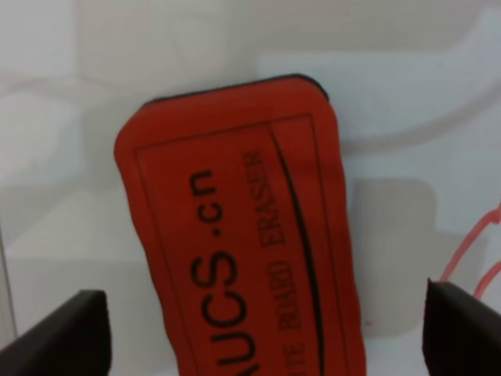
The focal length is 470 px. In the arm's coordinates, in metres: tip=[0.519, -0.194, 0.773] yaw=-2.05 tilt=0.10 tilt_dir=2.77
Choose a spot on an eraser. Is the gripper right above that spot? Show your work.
Eraser: pixel (236, 236)
Where the gripper would land: (265, 286)
Error right in the image ≈ -0.008 m
Error up in the image ≈ 0.015 m
Image right, in the arm's axes = (cos(yaw), sin(yaw)) = (cos(-2.05), sin(-2.05)) = (-0.461, -0.887)
Image up, in the arm's axes = (-sin(yaw), cos(yaw)) = (0.887, -0.461)
Move = error right × image right + error up × image up = -0.008 × (-0.461, -0.887) + 0.015 × (0.887, -0.461) = (0.017, 0.000) m
Goal = tip + move = (0.519, -0.194) + (0.017, 0.000) = (0.536, -0.194) m
Length of the move = √(0.017² + 0.000²) = 0.017 m
Lined up (within 0.02 m)? 0.017 < 0.02, so yes
